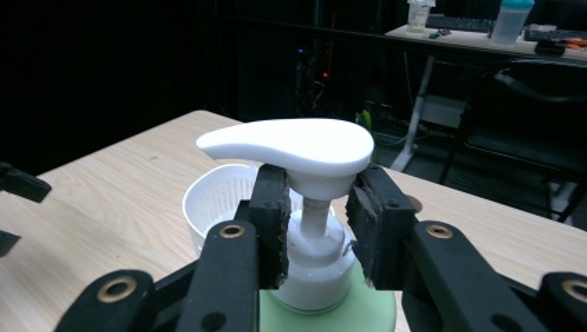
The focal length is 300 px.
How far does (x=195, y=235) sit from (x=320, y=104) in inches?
79.24

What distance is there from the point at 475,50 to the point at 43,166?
1.551 meters

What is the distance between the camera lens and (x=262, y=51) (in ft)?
5.440

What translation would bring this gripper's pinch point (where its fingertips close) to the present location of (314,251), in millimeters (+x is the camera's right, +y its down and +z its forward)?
(-1, 26, 0)

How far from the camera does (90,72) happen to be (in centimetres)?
115.5

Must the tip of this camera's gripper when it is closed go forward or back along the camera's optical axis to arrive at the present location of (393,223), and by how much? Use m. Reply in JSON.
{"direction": "back", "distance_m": 0.037}

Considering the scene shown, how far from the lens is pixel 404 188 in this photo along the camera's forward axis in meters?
0.506

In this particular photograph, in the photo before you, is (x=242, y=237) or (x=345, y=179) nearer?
(x=242, y=237)

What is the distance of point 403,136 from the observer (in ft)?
6.716

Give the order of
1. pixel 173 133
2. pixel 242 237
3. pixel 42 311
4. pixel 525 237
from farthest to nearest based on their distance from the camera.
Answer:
pixel 173 133 → pixel 525 237 → pixel 42 311 → pixel 242 237

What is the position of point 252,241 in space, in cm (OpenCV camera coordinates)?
(-0.9, 1.6, 6.5)

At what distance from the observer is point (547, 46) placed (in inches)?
38.43

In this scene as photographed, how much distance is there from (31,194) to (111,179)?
0.609 ft

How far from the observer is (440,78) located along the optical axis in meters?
1.853

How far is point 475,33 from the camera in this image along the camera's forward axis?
1.215 meters

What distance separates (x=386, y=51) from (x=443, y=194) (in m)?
1.699

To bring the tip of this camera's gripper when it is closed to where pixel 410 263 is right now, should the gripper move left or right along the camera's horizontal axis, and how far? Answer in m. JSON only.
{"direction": "right", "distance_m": 0.020}

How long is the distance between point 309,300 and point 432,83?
174.2 cm

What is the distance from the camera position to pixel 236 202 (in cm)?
39.2

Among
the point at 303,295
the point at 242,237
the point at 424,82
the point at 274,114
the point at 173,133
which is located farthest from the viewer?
the point at 274,114

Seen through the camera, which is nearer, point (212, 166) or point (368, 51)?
point (212, 166)

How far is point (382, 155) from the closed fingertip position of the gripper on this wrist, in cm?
181.5

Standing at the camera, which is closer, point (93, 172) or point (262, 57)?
point (93, 172)

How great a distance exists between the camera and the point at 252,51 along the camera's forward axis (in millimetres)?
1674

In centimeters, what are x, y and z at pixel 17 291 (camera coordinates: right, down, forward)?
(-30.5, 13.9, 33.1)

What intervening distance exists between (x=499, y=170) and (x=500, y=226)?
60.78 inches

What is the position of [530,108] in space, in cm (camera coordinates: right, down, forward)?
(84.0, -20.2, 105.3)
